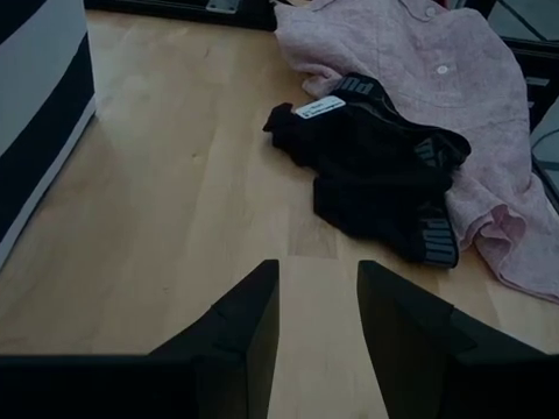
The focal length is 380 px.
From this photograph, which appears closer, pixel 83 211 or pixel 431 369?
pixel 431 369

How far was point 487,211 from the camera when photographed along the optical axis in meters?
0.312

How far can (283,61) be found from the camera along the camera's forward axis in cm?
56.0

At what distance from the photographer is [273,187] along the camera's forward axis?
368mm

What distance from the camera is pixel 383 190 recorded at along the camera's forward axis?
33.2cm

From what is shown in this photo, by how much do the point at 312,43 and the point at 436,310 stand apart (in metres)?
0.437

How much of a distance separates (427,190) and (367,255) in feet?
0.270

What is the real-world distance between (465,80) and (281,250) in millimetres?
345

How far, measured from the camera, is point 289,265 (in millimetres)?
306

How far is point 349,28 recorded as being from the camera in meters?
0.479

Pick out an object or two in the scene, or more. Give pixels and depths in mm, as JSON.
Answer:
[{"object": "black garment", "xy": [377, 175], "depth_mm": 344}]

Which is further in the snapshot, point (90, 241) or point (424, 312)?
point (90, 241)

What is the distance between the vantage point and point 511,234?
1.022ft

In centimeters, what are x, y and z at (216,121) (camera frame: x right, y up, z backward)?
(-7.3, 10.1, -43.6)

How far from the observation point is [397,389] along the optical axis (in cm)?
7.8

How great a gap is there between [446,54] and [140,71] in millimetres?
404

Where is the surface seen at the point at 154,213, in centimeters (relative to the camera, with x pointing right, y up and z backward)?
(-10.9, -0.4, -32.9)

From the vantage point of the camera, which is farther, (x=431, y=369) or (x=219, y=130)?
(x=219, y=130)
